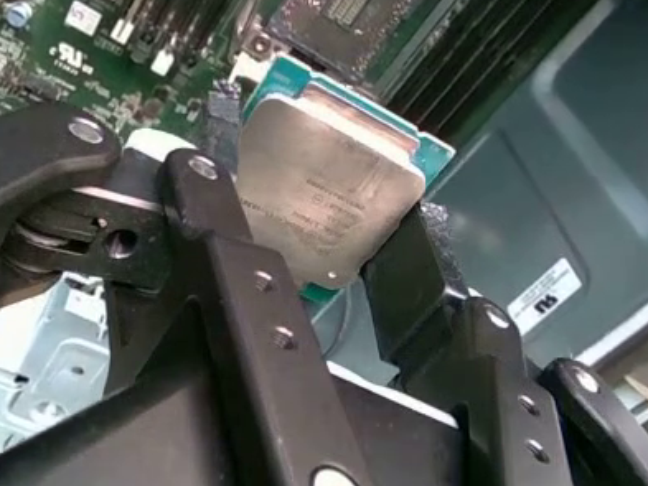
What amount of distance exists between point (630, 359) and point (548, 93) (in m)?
0.136

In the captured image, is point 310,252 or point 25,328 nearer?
point 310,252

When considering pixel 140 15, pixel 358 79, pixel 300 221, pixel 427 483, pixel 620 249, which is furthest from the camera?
pixel 358 79

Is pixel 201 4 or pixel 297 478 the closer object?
pixel 297 478

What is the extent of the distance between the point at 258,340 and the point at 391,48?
0.807 ft

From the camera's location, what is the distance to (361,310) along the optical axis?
1.148 ft

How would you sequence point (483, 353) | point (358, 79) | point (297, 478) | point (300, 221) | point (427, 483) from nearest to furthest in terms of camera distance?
1. point (297, 478)
2. point (427, 483)
3. point (483, 353)
4. point (300, 221)
5. point (358, 79)

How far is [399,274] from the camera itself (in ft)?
0.471

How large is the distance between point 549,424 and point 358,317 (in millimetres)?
255

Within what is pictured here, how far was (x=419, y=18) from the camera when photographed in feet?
0.948

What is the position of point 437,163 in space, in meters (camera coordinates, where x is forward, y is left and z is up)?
(0.146, -0.025, 0.017)

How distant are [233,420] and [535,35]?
0.905 ft

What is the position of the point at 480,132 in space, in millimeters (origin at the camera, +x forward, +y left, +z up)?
(325, -76, 54)

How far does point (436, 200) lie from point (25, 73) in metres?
0.207

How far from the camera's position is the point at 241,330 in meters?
0.074

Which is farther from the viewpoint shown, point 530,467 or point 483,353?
point 483,353

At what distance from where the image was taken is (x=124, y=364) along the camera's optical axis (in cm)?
9.7

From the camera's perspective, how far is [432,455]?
8.6 cm

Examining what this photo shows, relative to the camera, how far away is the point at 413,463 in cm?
8.2

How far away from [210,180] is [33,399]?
0.249 meters

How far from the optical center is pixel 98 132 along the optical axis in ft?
0.330

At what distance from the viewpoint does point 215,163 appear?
0.112 m

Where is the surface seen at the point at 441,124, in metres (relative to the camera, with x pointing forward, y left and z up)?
(0.323, -0.056, 0.058)
